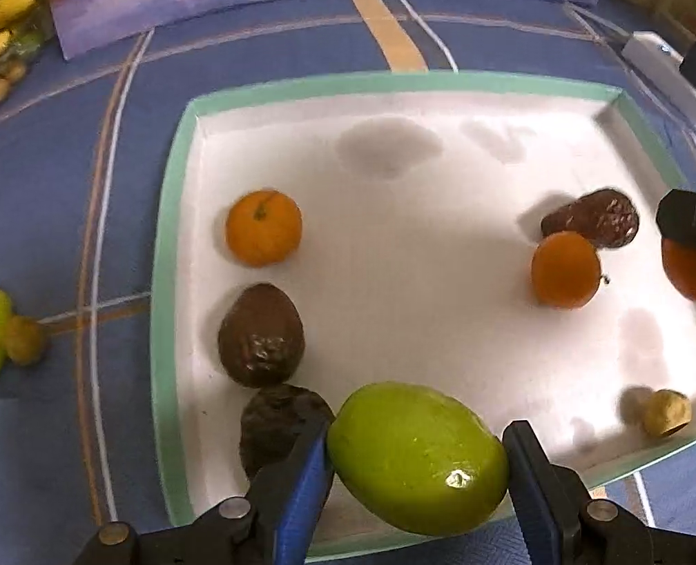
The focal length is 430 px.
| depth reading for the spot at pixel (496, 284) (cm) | 19 |
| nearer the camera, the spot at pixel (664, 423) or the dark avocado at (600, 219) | spot at pixel (664, 423) |
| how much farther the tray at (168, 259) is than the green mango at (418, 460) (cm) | 9 |
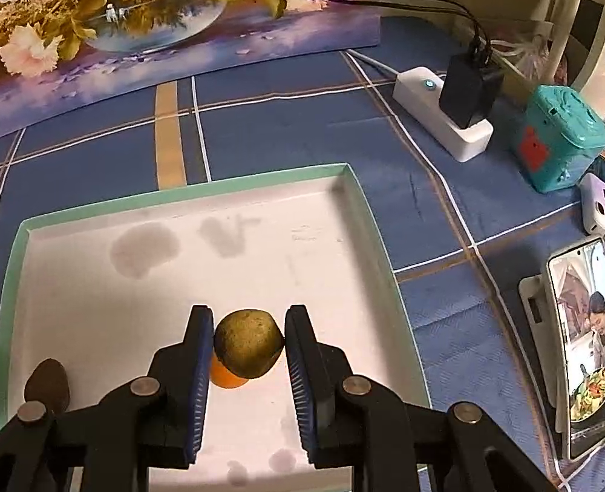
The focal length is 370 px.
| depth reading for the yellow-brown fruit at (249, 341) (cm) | 11 |
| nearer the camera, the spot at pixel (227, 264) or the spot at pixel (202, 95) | spot at pixel (227, 264) |
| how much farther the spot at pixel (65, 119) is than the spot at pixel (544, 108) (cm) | 9 |
